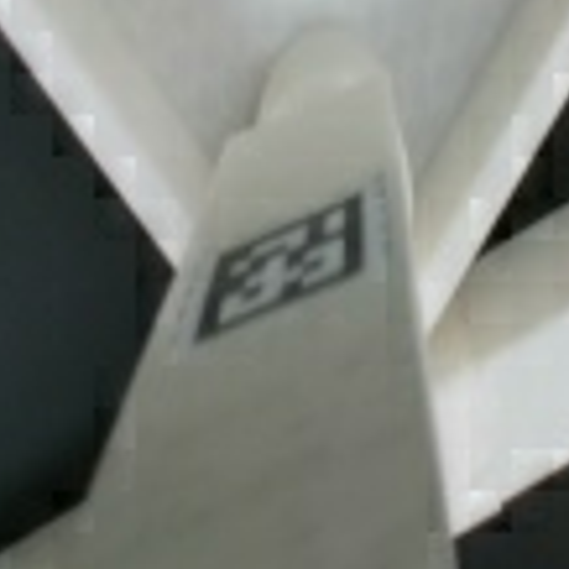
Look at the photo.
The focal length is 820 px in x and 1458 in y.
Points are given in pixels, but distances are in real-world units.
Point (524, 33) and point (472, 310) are 3.7 centimeters apart.
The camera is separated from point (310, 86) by 17.9 centimeters.
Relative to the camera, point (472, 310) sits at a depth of 18.4 centimeters.
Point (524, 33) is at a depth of 17.5 centimeters.
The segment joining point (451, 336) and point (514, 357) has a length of 1.5 centimeters.
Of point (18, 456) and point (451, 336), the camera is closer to point (451, 336).
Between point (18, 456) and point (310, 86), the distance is 8.9 centimeters.
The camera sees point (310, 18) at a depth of 18.2 centimeters.
